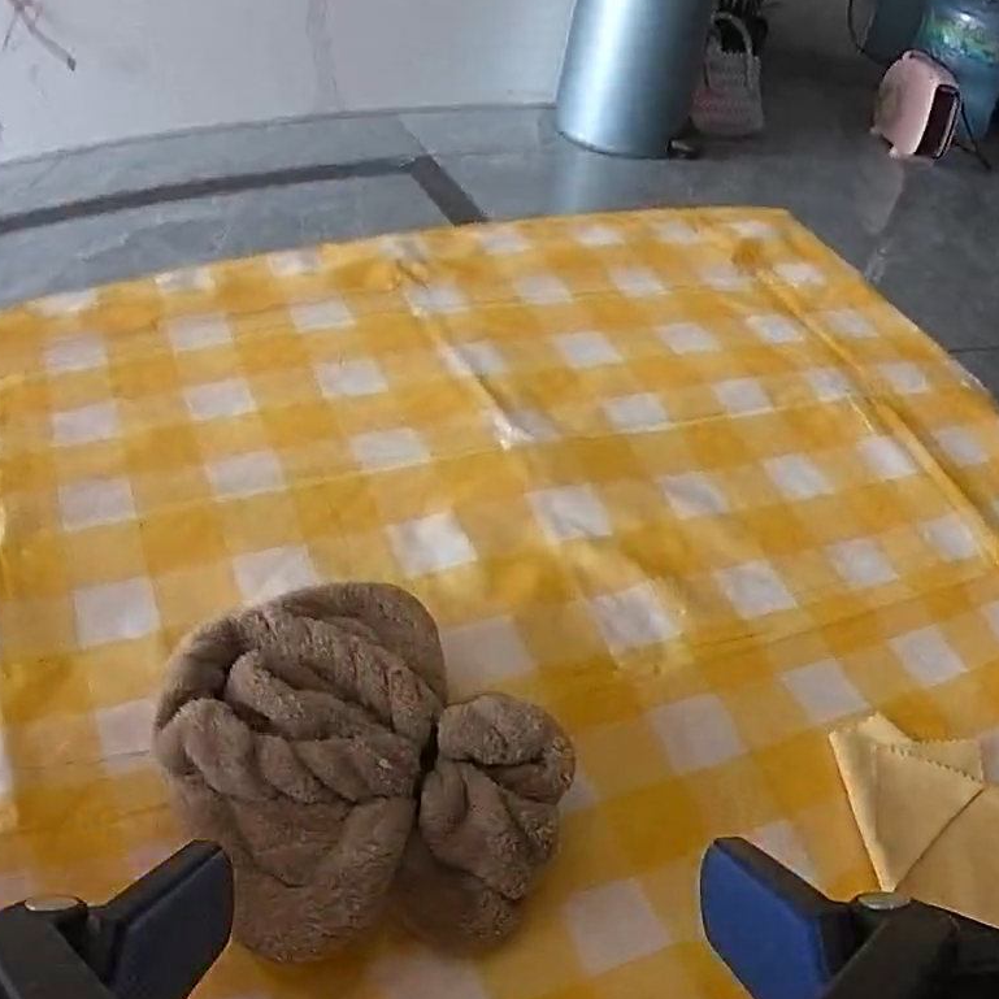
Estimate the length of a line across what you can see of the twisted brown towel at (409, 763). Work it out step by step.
True size ≈ 11.7 cm
Endpoints: (172, 788), (573, 747)
Size in the image = √((573 − 172)² + (788 − 747)²) = 403 px
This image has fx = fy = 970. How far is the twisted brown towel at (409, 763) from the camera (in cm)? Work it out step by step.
Distance from the camera = focal length × true size / size in the image = 970 × 11.7 / 403 = 28.2 cm
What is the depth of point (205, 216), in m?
1.272
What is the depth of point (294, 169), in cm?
138.8
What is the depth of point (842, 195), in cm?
162.8
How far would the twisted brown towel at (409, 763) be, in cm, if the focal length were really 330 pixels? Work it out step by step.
Distance from the camera = focal length × true size / size in the image = 330 × 11.7 / 403 = 9.6 cm
